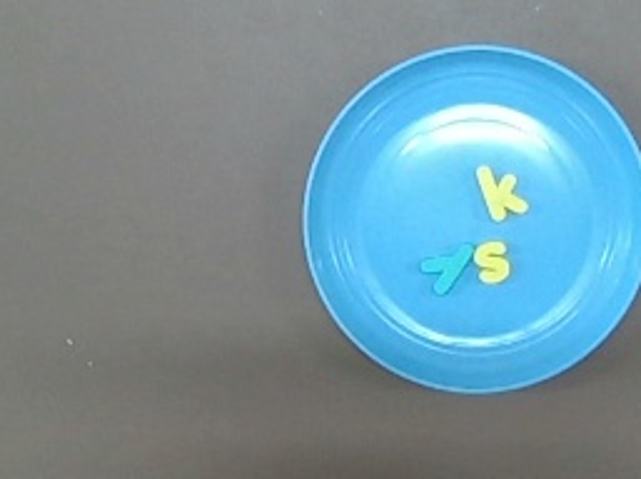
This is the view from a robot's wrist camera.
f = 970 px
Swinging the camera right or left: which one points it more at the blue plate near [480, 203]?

right

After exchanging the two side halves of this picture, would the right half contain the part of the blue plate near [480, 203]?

no

